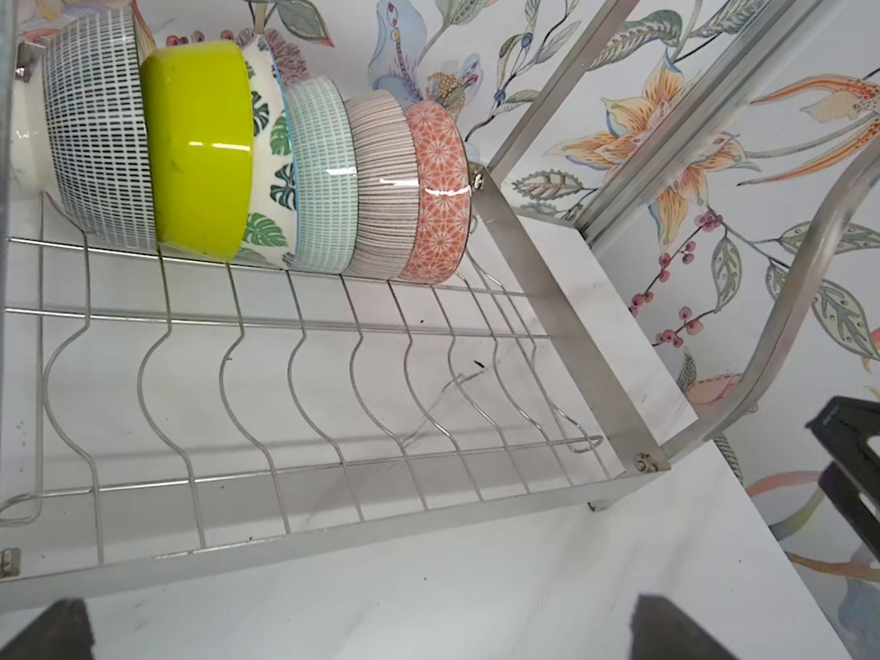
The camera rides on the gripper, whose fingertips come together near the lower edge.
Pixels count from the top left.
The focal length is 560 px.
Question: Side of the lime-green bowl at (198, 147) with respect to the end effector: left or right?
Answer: left

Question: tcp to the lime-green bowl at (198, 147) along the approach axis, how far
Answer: 0.210 metres

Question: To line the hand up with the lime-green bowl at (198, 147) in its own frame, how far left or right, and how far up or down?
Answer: left: 0.074 metres, up: 0.035 metres

